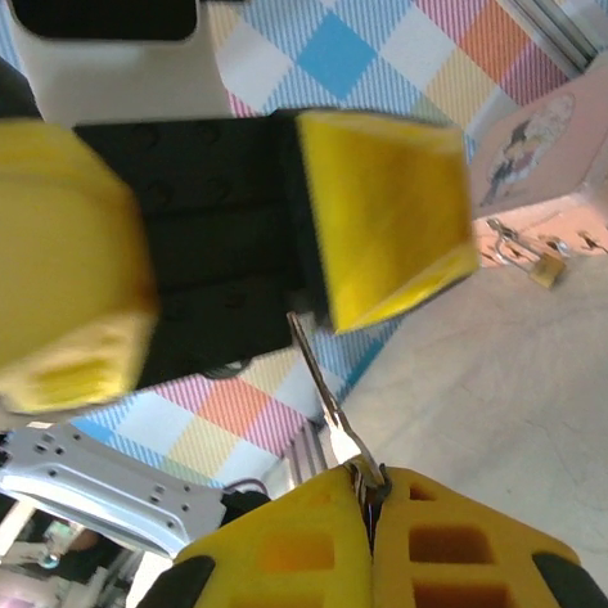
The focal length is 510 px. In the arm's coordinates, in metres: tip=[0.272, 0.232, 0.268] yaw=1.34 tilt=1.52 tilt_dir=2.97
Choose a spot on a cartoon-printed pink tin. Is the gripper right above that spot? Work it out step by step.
Cartoon-printed pink tin: pixel (572, 174)
Spot straight below the gripper: (371, 500)
Offset right in the image ≈ 0.085 m
Offset up in the image ≈ 0.372 m
Image right, in the arm's axes = (cos(yaw), sin(yaw)) = (cos(1.34), sin(1.34)) = (0.229, 0.973)
Image up, in the arm's axes = (-sin(yaw), cos(yaw)) = (-0.973, 0.229)
Move = offset right × image right + offset up × image up = 0.085 × (0.229, 0.973) + 0.372 × (-0.973, 0.229) = (-0.342, 0.168) m
New position = tip + move = (0.272, 0.232) + (-0.342, 0.168) = (-0.070, 0.400) m
Distance to move = √((-0.342)² + 0.168²) = 0.381 m
Lined up (within 0.02 m)? 0.381 ≥ 0.02, so no
